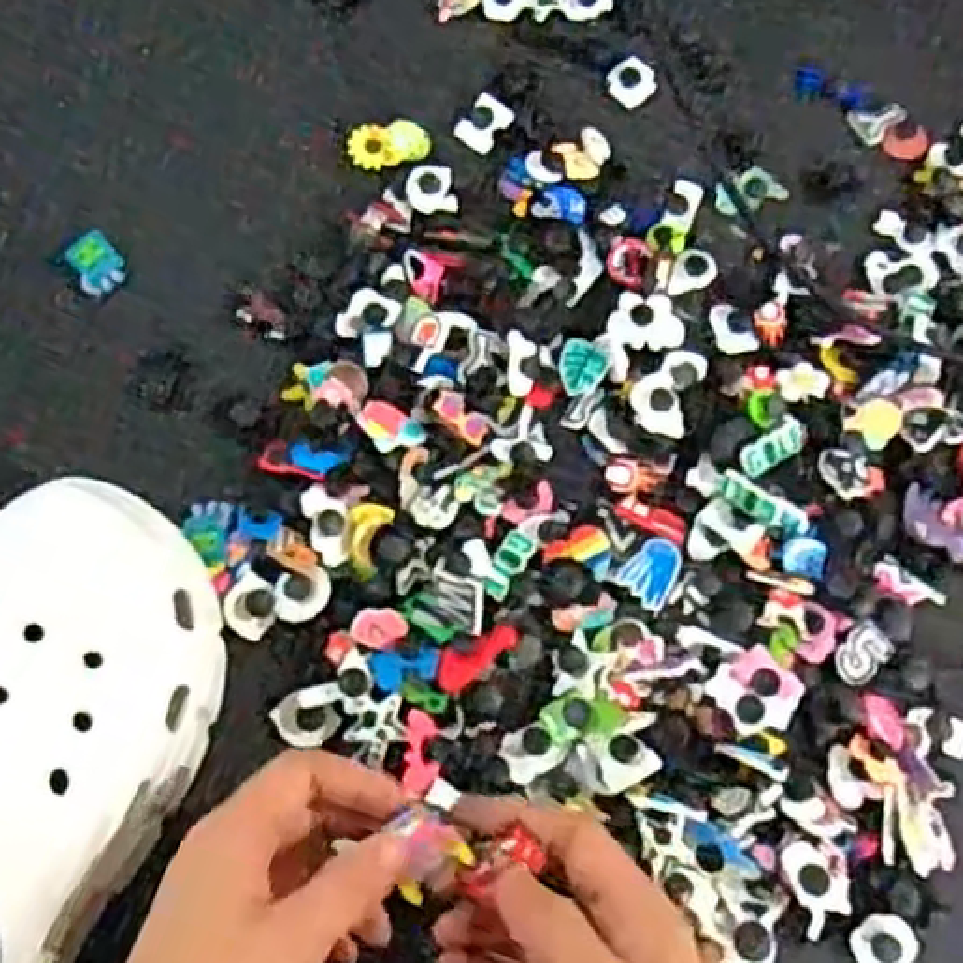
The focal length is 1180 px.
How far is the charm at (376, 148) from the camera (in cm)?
59.0
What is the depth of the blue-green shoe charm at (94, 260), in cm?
56.4
